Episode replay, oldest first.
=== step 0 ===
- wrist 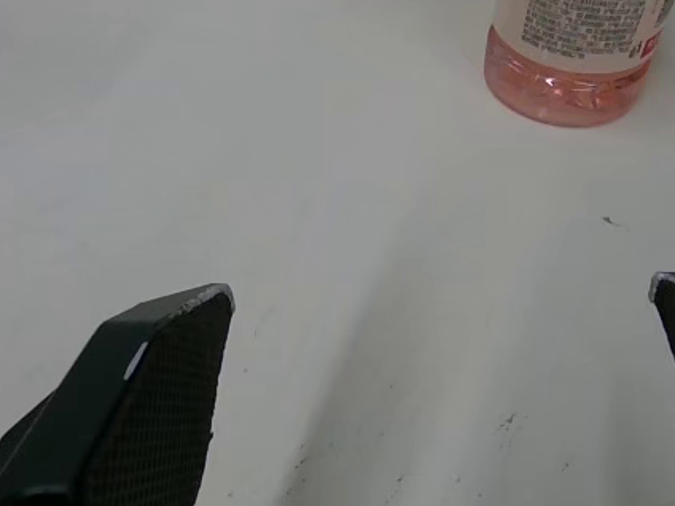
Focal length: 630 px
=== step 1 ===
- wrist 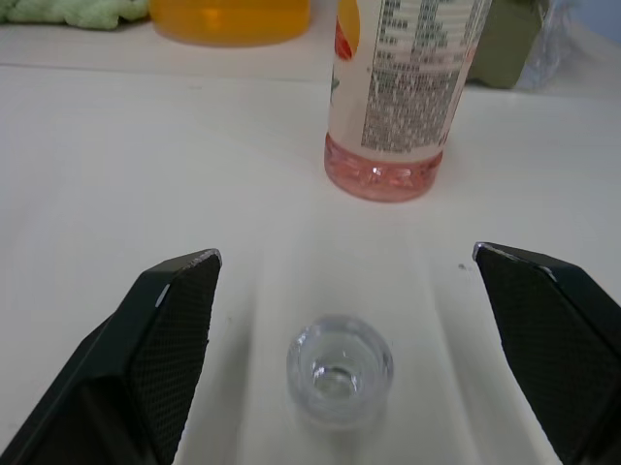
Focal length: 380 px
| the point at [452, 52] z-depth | 149 mm |
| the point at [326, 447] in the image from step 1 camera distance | 106 mm |
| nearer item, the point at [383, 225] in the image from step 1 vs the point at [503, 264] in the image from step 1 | the point at [503, 264] in the image from step 1 |
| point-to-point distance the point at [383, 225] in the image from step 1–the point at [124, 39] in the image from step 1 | 318 mm |
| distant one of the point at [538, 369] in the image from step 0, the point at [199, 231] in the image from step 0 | the point at [199, 231] in the image from step 0 |
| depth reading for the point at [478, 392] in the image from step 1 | 118 mm |
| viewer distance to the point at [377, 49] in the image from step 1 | 144 mm |
